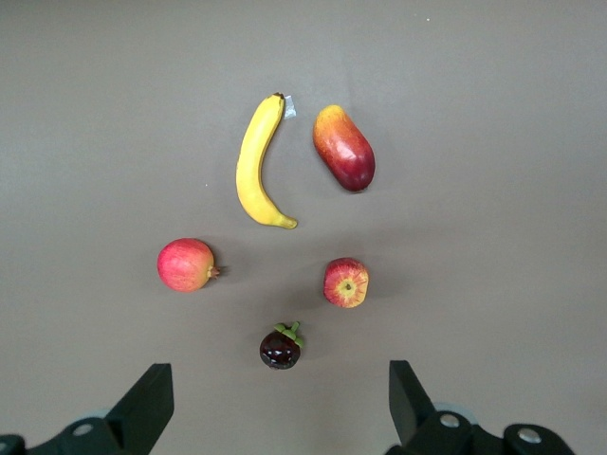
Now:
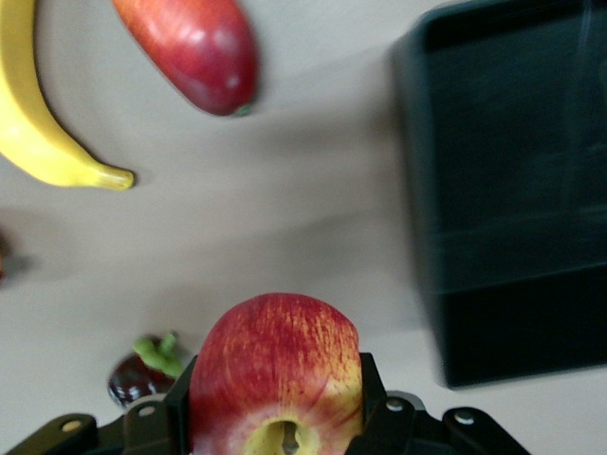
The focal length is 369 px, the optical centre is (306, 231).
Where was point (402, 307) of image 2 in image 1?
[438, 309]
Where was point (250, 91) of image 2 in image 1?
[369, 181]
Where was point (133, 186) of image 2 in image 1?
[295, 227]
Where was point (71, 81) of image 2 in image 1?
[275, 174]
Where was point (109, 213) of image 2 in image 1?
[277, 242]
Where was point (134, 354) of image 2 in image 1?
[276, 331]
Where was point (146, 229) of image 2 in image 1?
[295, 253]
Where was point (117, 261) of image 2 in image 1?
[274, 271]
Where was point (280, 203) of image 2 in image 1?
[371, 240]
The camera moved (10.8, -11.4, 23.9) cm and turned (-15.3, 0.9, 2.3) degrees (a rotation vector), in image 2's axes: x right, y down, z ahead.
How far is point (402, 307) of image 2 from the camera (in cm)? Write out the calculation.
Same point in image 1: (438, 309)
Lens distortion: small
Without the rotation = (438, 309) rotated by (15.3, -0.9, -2.3) degrees = (430, 204)
Disparity in y = 204 - 307 = -103 px
Pixels from centre = 204 - 231 = -27 px
Depth = (focal length × move down - pixels from centre × move ahead) / disparity = (369 × (-11.4) - (-27) × 23.9) / (-103) = (-4206.6 - (-645.3)) / (-103) = -3561.3 / (-103) = 34.6 cm
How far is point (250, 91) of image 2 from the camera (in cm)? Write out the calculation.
Same point in image 1: (369, 181)
Lens distortion: small
Without the rotation = (369, 181) rotated by (15.3, -0.9, -2.3) degrees = (363, 72)
Disparity in x = 363 - 250 = 113 px
Pixels from centre = 363 - 306 = 57 px
Depth = (focal length × move right - pixels from centre × move ahead) / disparity = (369 × 10.8 - 57 × 23.9) / 113 = (3985.2 - 1362.3) / 113 = 2622.9 / 113 = 23.2 cm
